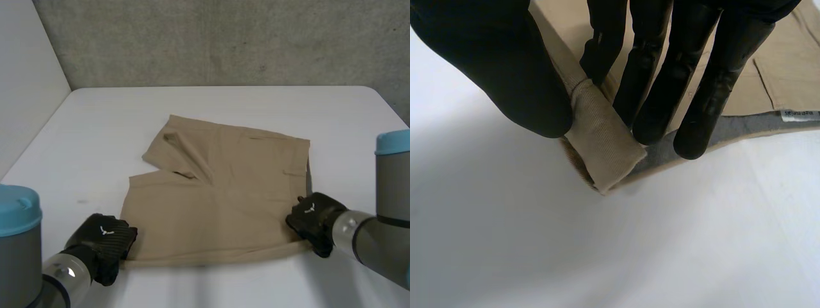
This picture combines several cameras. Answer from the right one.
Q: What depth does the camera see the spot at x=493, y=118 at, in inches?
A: 6.1 inches
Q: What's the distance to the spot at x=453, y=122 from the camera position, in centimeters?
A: 14.7 centimeters
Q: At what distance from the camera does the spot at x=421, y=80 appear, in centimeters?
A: 14.9 centimeters
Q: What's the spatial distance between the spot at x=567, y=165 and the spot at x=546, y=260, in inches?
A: 2.2 inches
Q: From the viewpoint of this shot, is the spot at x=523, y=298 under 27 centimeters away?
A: yes
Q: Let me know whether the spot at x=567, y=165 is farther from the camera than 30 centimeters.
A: no
